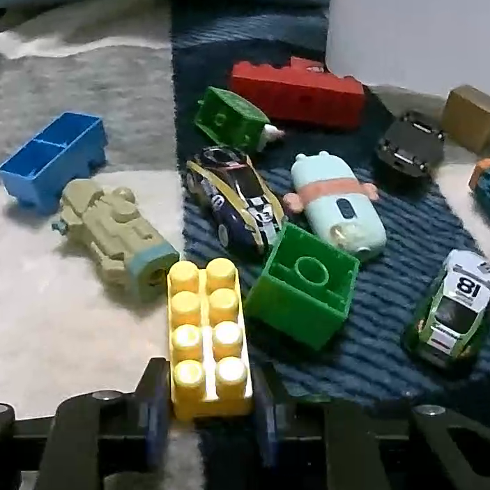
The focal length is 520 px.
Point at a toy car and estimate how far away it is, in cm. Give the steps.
Pixel: (224, 181)
Opposite edges: (211, 217), (264, 182)
Size in pixels = √((264 − 211)² + (217 − 182)²) = 64 px
True size ≈ 2.7 cm
Distance = focal length × true size ÷ size in pixels = 520 × 2.7 ÷ 64 = 21.9 cm
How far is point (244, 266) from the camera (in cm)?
20.0
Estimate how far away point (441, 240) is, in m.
0.221
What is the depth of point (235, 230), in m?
0.201
